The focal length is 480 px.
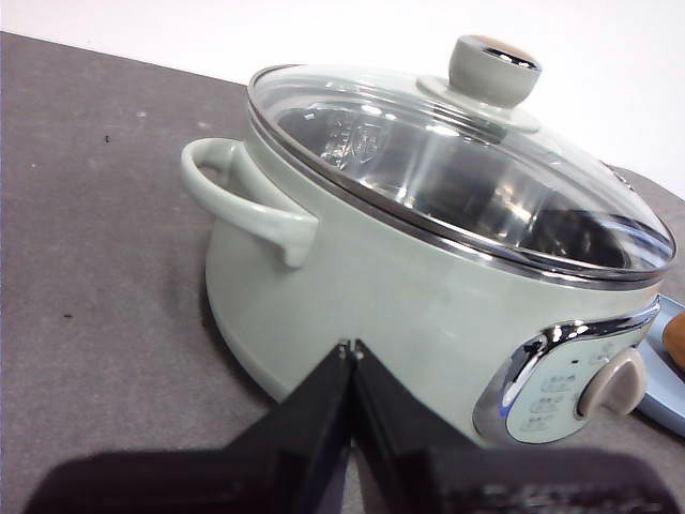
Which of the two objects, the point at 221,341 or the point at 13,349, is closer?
the point at 13,349

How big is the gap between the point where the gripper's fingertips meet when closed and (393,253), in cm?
6.3

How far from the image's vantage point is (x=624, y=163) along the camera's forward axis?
3.403ft

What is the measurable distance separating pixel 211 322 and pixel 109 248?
93 millimetres

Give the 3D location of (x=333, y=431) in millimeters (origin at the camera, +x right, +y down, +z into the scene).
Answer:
(-3, 34, 97)

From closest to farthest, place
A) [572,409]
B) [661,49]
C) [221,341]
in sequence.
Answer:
[572,409]
[221,341]
[661,49]

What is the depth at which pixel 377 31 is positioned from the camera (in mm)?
749

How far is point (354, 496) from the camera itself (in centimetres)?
23.8

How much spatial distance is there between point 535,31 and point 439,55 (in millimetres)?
172

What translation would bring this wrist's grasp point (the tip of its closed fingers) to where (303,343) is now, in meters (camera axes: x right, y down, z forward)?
(-0.021, 0.012, 0.085)

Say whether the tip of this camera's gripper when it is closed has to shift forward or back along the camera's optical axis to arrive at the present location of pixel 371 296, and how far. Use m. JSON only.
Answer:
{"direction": "forward", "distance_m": 0.063}

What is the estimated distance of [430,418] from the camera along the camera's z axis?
89mm

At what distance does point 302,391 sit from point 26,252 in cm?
28.2

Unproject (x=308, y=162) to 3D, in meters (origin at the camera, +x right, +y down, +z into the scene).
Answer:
(-0.017, -0.039, 0.196)

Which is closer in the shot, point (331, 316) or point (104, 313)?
point (331, 316)

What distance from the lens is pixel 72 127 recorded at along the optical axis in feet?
1.48

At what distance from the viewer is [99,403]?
236mm

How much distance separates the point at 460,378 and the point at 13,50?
0.64 m

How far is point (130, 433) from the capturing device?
0.750 feet

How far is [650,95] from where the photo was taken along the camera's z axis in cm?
94.8

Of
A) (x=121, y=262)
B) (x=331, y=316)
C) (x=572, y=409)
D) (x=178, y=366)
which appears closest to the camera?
(x=331, y=316)

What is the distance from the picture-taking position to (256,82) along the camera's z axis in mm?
255

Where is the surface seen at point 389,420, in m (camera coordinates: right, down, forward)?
(0.007, 0.029, 0.087)

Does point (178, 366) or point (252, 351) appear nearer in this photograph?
point (252, 351)

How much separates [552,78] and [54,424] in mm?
915

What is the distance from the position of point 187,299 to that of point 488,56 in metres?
0.22

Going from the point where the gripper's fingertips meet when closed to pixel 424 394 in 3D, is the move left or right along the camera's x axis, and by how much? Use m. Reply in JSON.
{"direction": "right", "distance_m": 0.032}
